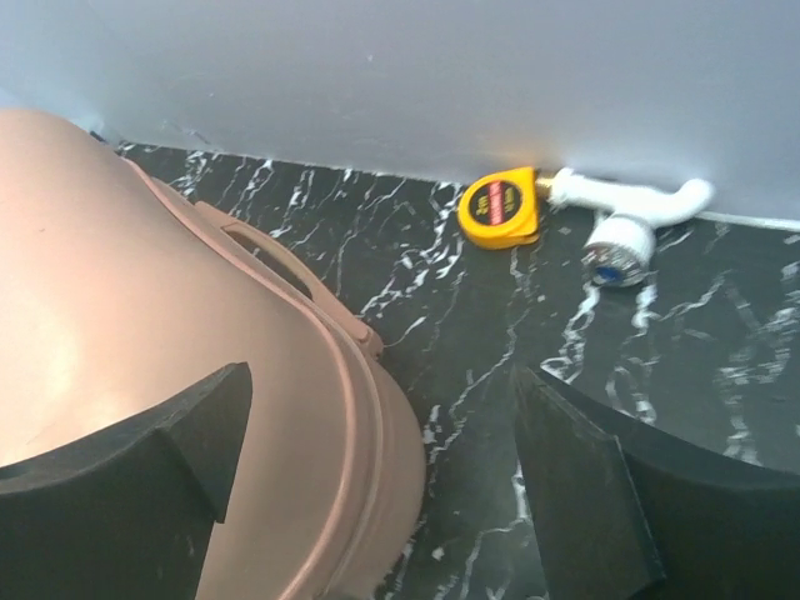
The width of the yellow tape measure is 0.057 m.
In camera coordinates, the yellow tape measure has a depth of 0.391 m.
